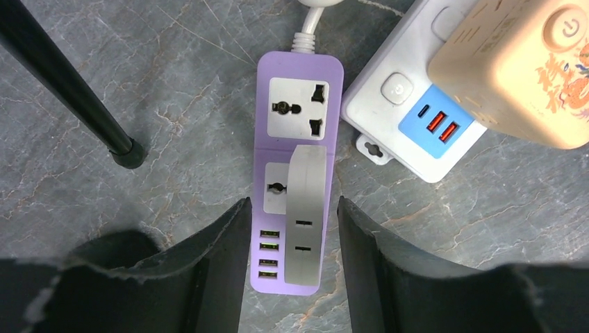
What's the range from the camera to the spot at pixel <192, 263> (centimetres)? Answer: 7.2 centimetres from the camera.
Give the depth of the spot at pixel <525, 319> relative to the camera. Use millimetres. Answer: It's roughly 32 millimetres from the lens.
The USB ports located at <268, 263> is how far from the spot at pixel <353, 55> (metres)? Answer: Roughly 0.148 metres in a straight line.
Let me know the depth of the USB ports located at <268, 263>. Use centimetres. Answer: 20.2 centimetres.
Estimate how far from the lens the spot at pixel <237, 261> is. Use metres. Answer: Somewhere near 0.107 metres.
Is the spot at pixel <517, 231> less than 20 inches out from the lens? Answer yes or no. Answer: yes
